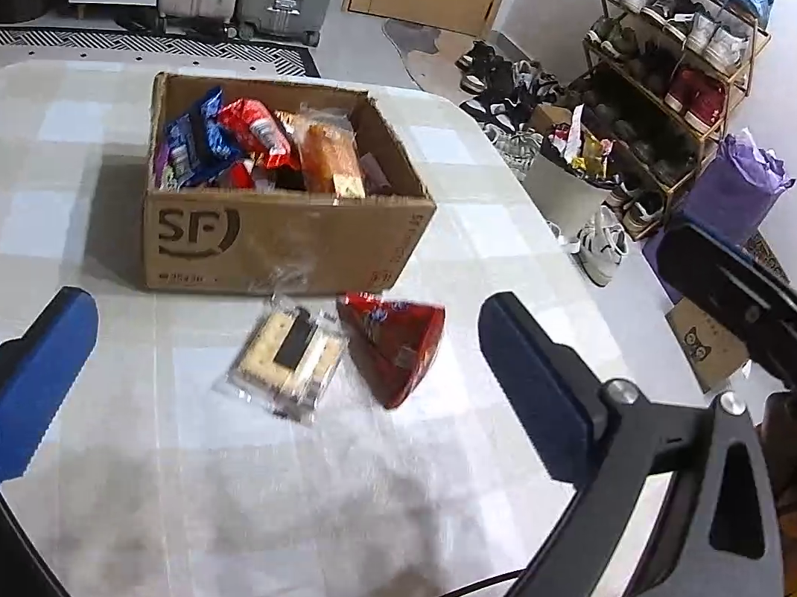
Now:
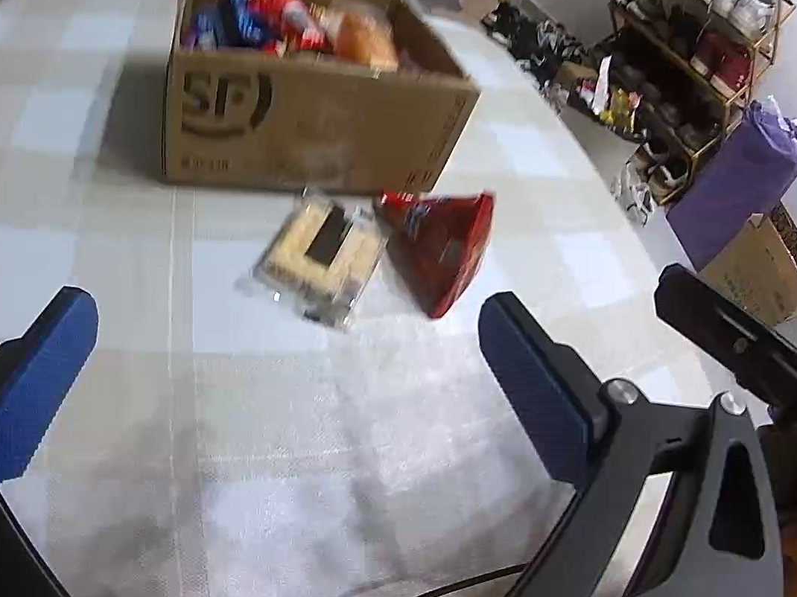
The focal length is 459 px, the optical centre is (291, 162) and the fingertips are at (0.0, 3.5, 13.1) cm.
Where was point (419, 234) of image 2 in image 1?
[378, 336]
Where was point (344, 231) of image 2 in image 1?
[309, 335]
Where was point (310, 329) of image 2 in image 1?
[279, 424]
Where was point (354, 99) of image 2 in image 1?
[316, 222]
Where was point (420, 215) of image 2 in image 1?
[379, 320]
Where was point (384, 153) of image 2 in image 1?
[346, 263]
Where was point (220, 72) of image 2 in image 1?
[191, 208]
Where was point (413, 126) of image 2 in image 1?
[375, 237]
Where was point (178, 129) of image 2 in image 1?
[156, 251]
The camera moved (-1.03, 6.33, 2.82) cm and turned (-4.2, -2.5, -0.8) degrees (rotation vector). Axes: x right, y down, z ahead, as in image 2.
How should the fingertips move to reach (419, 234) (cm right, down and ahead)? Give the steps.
Same point in image 1: (378, 336)
Lens distortion: too large to triangulate
Estimated depth ≈ 32.7 cm
Right of the camera ≈ 9.5 cm
Down from the camera ≈ 5.3 cm
From the fingertips = (right, down, depth) - fingertips = (9.5, 5.3, 32.7) - (0.0, 3.5, 13.1) = (9.5, 1.8, 19.6) cm
Is that point where the fingertips would close? no
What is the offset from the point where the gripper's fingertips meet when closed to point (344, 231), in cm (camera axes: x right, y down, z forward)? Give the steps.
Same point in image 1: (309, 335)
Lens distortion: too large to triangulate
Estimated depth ≈ 33.5 cm
Right of the camera = (x - centre x) · depth / focal length = (344 - 291) · 33.5 / 459 = 3.9 cm
Down from the camera = (y - centre y) · depth / focal length = (231 - 162) · 33.5 / 459 = 5.0 cm
From the fingertips = (right, down, depth) - fingertips = (3.9, 5.0, 33.5) - (0.0, 3.5, 13.1) = (3.9, 1.5, 20.4) cm
Is that point where the fingertips would close? no
